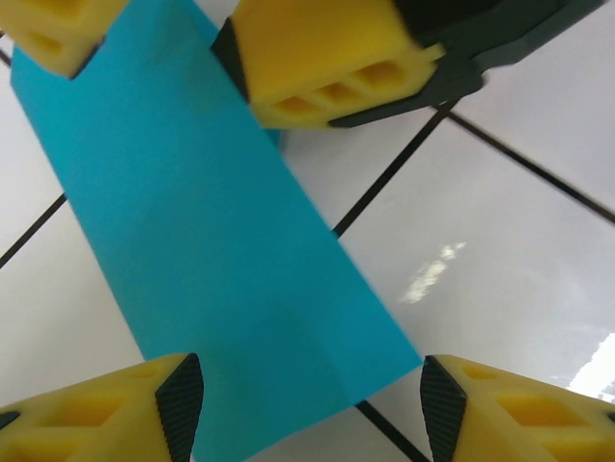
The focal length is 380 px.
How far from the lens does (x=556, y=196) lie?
0.13 meters

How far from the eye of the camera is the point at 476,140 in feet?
0.45

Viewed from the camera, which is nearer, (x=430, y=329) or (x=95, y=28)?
(x=95, y=28)

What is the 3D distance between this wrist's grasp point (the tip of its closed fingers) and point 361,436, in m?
0.04

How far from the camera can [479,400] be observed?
0.07 m

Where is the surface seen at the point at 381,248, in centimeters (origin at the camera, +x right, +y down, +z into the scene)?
(2.7, 0.5, 13.4)

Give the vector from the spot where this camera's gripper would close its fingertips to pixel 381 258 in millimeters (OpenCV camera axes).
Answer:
(25, -25, 39)

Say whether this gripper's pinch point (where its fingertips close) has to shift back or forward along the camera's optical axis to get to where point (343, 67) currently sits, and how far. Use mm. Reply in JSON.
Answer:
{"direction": "back", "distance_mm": 19}

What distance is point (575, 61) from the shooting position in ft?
0.46

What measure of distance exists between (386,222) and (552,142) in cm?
6.5

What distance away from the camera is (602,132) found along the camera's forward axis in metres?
0.13

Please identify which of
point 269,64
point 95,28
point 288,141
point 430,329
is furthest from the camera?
point 288,141

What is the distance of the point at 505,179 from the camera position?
0.436 ft

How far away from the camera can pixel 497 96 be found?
0.14 m

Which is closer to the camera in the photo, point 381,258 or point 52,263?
point 381,258

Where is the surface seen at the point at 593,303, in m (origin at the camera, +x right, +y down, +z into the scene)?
(0.091, 0.022, 0.118)

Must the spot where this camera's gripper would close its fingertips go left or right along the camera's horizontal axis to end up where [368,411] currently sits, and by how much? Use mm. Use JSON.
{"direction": "right", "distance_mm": 19}

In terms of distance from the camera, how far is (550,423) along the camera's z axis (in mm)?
68

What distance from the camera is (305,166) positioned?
147 mm

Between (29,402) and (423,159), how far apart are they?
0.13 metres

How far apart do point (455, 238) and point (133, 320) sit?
120 millimetres

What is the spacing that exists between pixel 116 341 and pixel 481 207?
141 millimetres

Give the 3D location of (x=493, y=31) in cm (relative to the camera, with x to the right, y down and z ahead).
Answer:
(3.0, -3.3, 6.1)

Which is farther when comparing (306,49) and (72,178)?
(72,178)

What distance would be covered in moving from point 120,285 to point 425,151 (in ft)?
0.41

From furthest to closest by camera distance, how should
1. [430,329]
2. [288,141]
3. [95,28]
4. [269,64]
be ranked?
[288,141], [430,329], [269,64], [95,28]
